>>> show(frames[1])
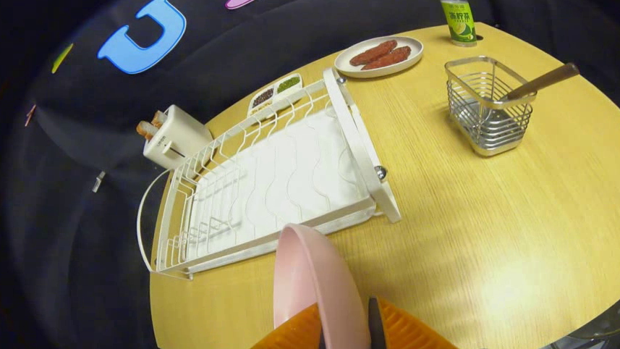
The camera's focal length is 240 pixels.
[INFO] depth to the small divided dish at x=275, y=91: 55.3 centimetres
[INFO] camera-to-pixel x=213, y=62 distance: 60.4 centimetres
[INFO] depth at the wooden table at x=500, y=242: 16.9 centimetres
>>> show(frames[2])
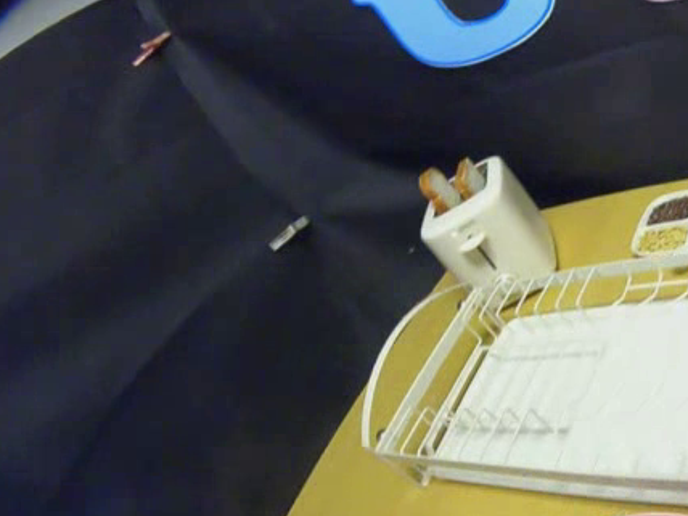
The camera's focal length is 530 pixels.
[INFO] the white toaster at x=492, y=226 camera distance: 59.7 centimetres
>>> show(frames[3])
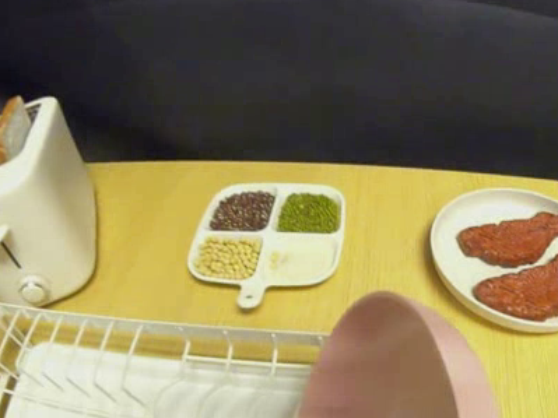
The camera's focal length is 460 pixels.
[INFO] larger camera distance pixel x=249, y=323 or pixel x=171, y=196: pixel x=171, y=196
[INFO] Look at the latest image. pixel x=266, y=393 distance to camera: 31.6 centimetres
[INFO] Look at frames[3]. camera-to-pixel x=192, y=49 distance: 55.2 centimetres
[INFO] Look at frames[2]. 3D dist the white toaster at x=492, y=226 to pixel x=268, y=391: 64.1 centimetres
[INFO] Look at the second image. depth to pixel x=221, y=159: 109.8 centimetres
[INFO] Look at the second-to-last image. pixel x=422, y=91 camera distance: 87.5 centimetres
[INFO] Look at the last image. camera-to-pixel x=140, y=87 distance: 59.3 centimetres
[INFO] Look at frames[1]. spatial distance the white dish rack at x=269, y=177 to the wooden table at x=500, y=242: 33.6 centimetres
